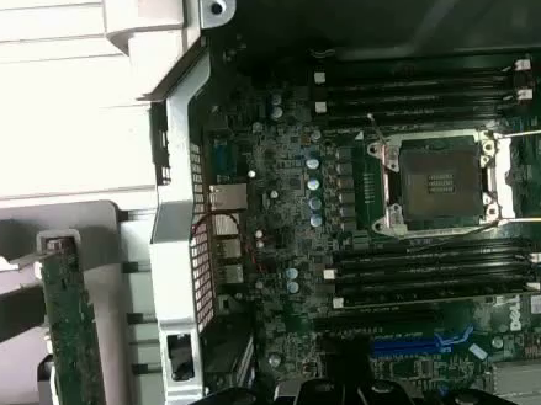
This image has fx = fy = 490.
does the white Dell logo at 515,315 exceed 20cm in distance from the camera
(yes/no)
Yes.
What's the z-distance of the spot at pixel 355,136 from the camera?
34.8cm.
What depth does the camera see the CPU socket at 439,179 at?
34.3cm.
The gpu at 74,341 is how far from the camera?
32.4cm.
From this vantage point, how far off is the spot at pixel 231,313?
33.6cm.
